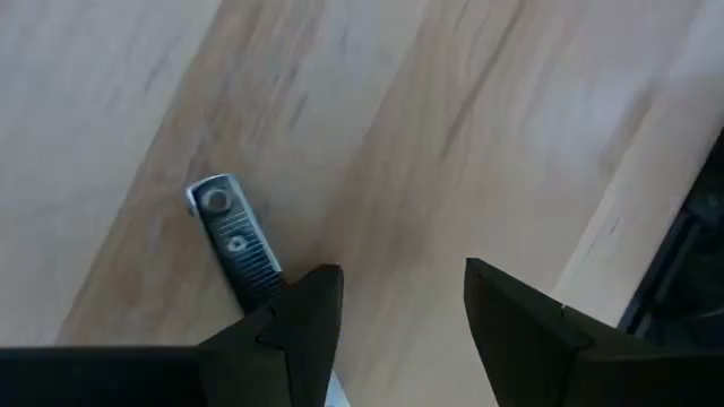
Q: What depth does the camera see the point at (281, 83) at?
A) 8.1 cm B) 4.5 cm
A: A)
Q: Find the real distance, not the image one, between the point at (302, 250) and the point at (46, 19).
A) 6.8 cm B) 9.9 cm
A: A)
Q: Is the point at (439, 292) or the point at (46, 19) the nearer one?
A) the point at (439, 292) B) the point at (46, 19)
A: B)
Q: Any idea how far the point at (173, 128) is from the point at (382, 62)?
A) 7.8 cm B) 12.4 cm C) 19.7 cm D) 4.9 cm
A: D)
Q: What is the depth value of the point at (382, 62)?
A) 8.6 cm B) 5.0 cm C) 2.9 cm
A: A)
